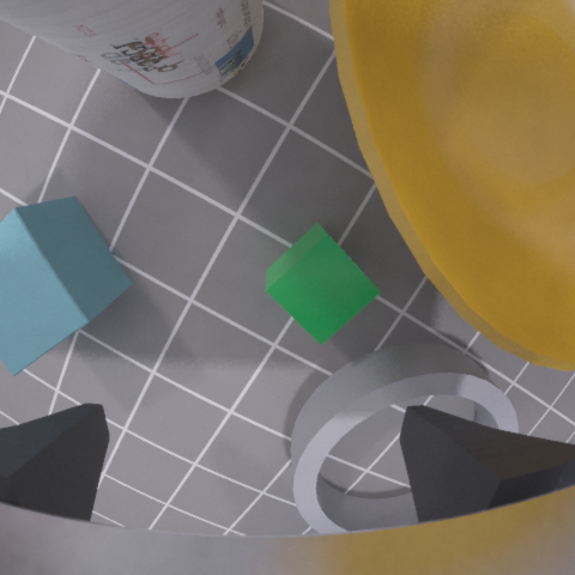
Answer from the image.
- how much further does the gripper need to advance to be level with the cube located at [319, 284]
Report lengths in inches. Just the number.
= 0.6
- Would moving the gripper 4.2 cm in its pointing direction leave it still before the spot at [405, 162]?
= no
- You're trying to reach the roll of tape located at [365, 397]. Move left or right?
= right
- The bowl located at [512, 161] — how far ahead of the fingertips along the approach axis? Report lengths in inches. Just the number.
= 1.4
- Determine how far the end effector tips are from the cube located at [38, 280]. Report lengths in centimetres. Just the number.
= 7.3
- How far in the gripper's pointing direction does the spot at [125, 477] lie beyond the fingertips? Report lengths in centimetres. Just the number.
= 4.0
